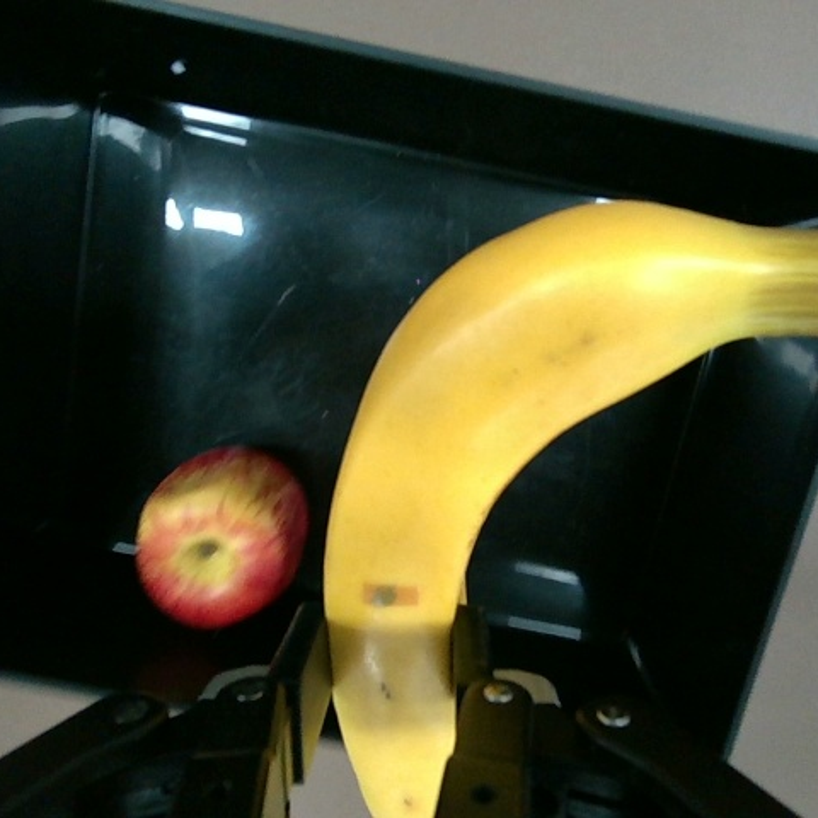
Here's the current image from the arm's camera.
The apple near <224, 527>: how wide?
about 7.8 centimetres
Check which of the apple near <224, 527> and the banana near <580, 307> is farther from the camera.
the apple
